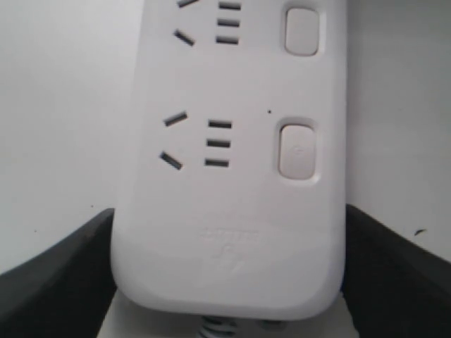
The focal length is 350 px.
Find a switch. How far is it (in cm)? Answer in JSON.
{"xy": [297, 158], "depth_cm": 10.9}
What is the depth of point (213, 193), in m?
0.105
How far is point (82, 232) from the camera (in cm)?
10.0
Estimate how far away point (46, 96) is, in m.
0.142
